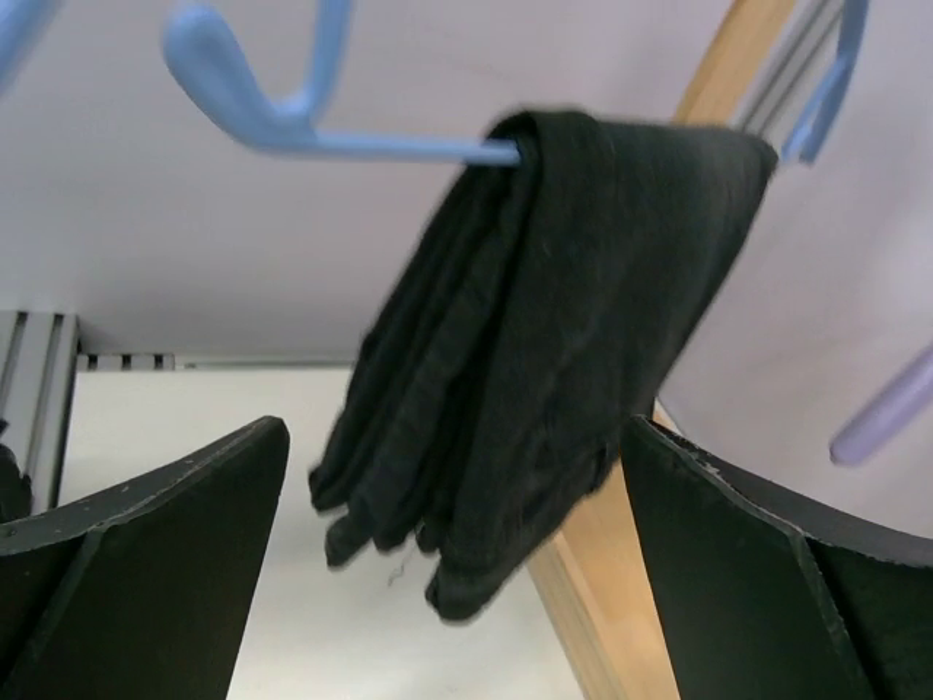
Determine if the end effector, advanced 0.02 metres along its pointing direction, would still be short of the trousers at x=554, y=337. (yes/no)
yes
Is the trousers at x=554, y=337 within 0.02 metres of the gripper's line of approach? (yes/no)
no
